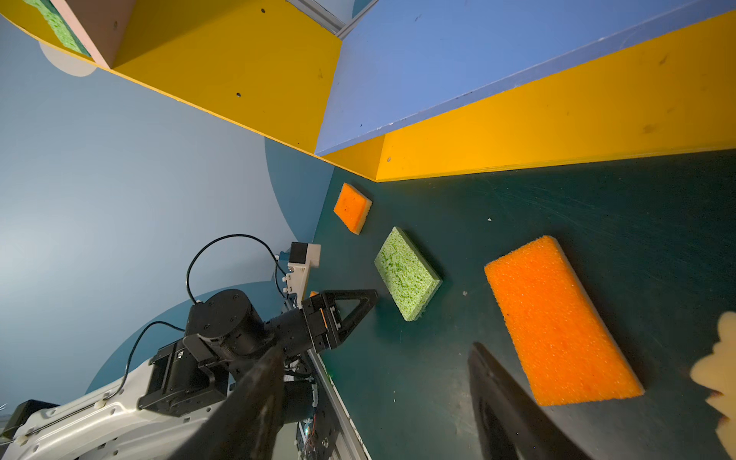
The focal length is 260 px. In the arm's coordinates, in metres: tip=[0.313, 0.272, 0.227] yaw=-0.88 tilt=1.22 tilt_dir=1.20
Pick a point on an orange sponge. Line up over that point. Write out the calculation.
Orange sponge: pixel (573, 361)
Where the gripper would land: (570, 357)
Gap right in the image ~ 0.001 m
Gap up in the image ~ -0.002 m
Image right, in the arm's axes = (cos(yaw), sin(yaw)) = (cos(-0.88), sin(-0.88)) = (0.637, -0.771)
Image up, in the arm's axes = (-sin(yaw), cos(yaw)) = (0.771, 0.637)
Move = gap right * image right + gap up * image up = 0.001 * (0.637, -0.771) + (-0.002) * (0.771, 0.637) = (-0.001, -0.002) m
Target = tip + move = (0.313, 0.272) + (-0.001, -0.002) = (0.312, 0.270) m
Length of the move = sqrt((-0.001)**2 + (-0.002)**2) = 0.002 m
Lined up before moving (within 0.02 m)? 0.002 < 0.02, so yes
